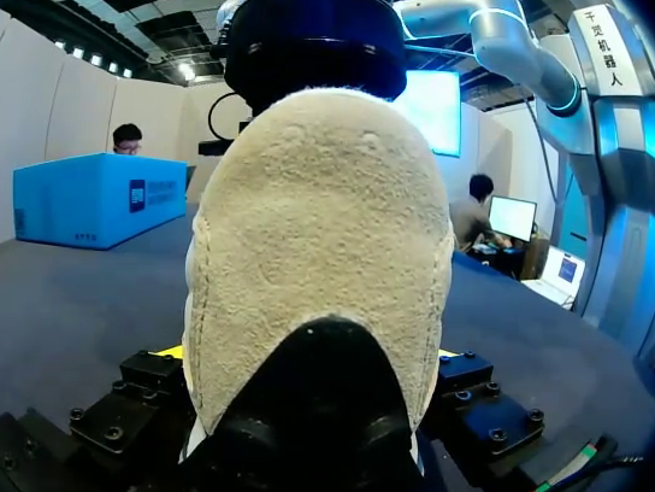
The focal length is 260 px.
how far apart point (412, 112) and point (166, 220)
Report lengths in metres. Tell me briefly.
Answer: Straight-line distance, point (412, 112) to point (166, 220): 1.74m.
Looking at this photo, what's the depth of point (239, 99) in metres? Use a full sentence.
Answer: The scene depth at point (239, 99) is 2.10m.
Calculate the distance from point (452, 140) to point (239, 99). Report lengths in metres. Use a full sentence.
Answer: The 3D distance between point (452, 140) and point (239, 99) comes to 1.96m.
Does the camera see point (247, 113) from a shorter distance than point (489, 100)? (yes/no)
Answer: Yes
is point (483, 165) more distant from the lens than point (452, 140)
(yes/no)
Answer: Yes
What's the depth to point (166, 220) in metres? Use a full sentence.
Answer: The distance between the lens and point (166, 220) is 0.48m.
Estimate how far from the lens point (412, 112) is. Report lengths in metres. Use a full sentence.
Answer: In this image, the depth of point (412, 112) is roughly 1.60m.
